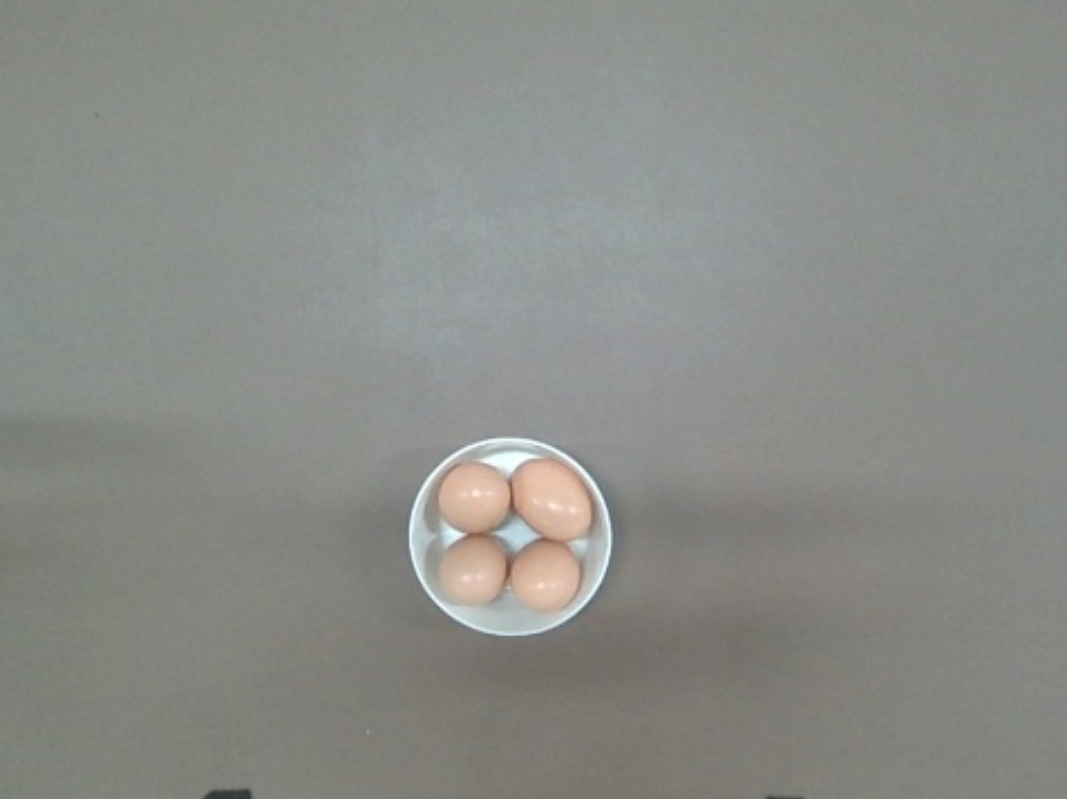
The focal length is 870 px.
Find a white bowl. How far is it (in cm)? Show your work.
Position in the image: (506, 616)
Opposite edges: (410, 537), (611, 537)
Size in the image = 611 - 410 = 201 px
Actual size ≈ 12.0 cm
Distance from the camera = focal length · actual size / size in the image = 870 · 12.0 / 201 = 51.9 cm
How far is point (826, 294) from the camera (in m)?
0.530
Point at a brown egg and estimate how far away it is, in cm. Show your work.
Position in the image: (551, 497)
Opposite edges: (552, 459), (552, 538)
Size in the image = 538 - 459 = 79 px
Actual size ≈ 4.6 cm
Distance from the camera = focal length · actual size / size in the image = 870 · 4.6 / 79 = 50.7 cm
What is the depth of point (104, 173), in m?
0.519
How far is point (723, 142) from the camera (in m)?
0.515
